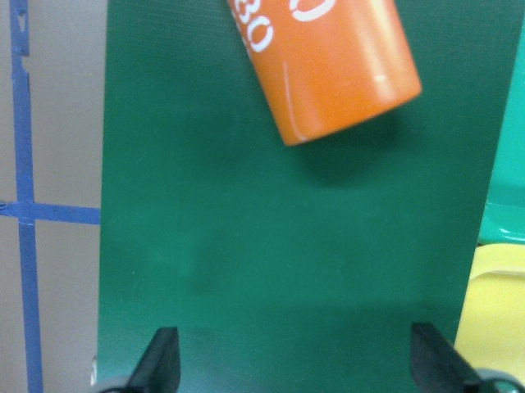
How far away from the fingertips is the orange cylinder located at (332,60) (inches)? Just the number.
4.3
